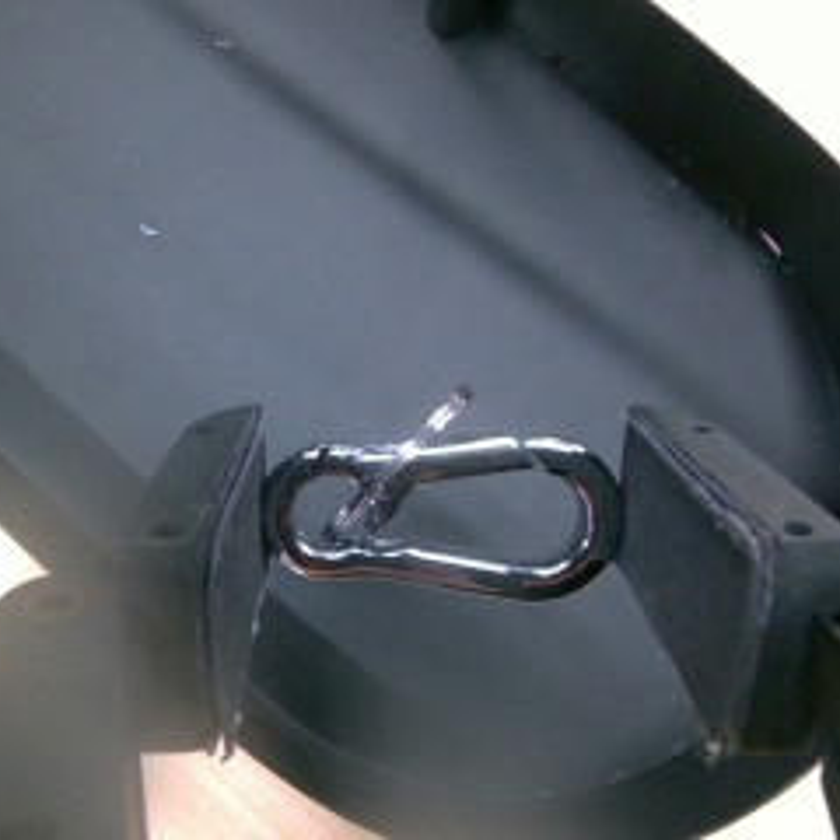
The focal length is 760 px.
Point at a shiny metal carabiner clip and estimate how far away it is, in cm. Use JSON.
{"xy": [397, 467], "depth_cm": 9.2}
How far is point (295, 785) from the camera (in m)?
0.149
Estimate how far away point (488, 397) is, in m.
0.166
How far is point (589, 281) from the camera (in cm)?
17.0
